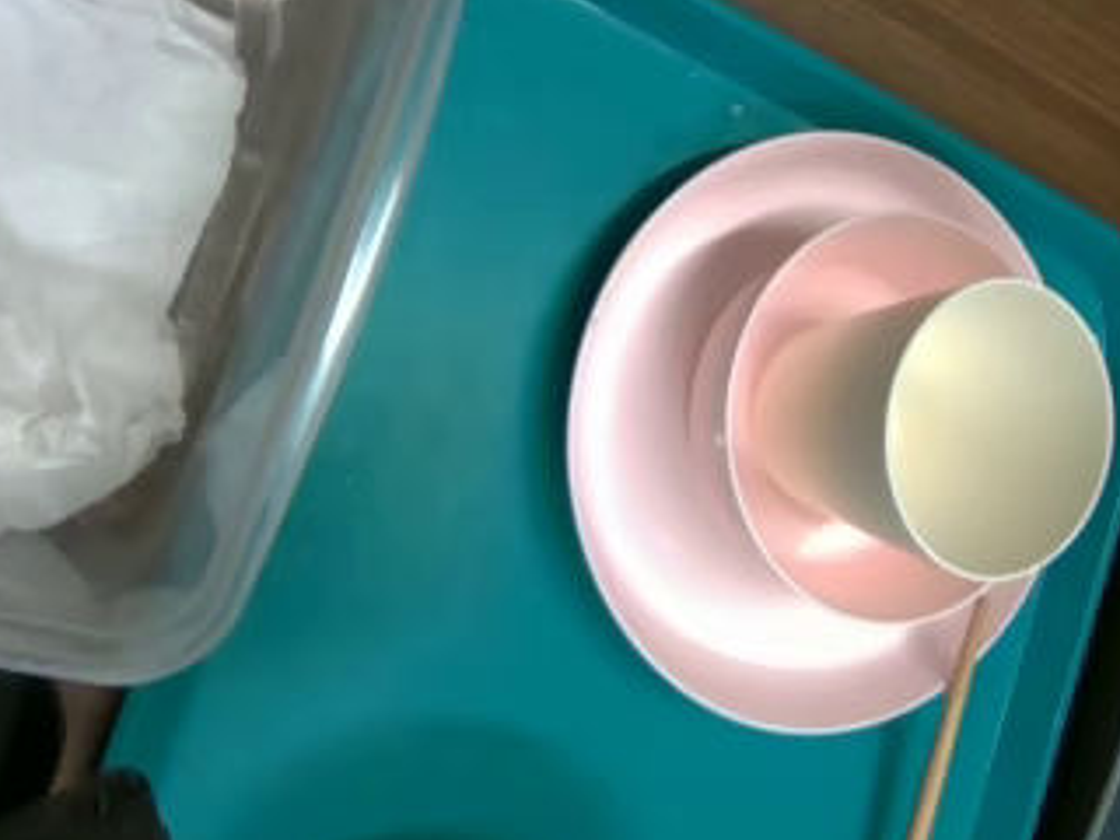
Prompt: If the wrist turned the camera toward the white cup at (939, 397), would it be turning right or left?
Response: right

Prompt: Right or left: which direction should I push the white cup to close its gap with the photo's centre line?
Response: left

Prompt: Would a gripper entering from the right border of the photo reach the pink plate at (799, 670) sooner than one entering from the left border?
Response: yes

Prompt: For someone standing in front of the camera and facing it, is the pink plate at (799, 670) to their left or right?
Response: left

